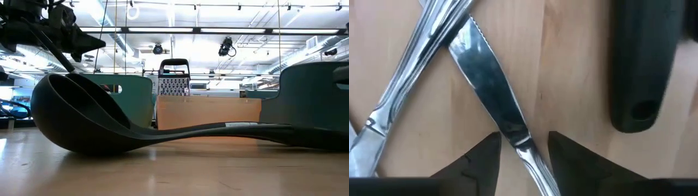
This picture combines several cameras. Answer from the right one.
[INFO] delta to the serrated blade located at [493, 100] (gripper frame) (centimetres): 1.8 left / 2.5 up / 0.7 back
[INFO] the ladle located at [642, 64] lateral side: right
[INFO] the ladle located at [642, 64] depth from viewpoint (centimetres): 8.5
